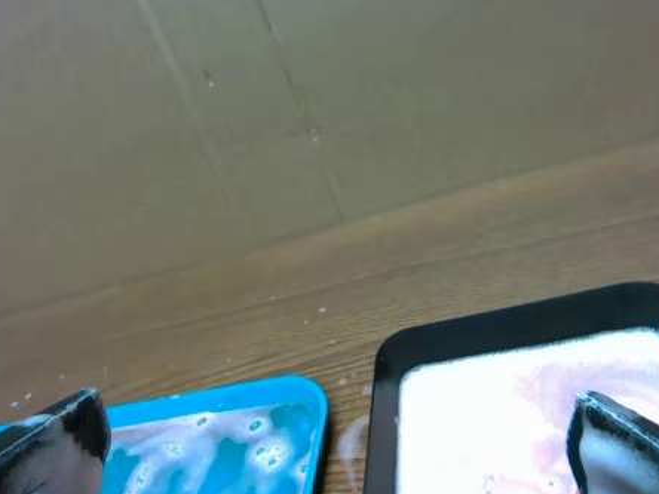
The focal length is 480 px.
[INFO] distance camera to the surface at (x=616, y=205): 18 in
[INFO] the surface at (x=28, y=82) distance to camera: 26 in
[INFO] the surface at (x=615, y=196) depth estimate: 18 in
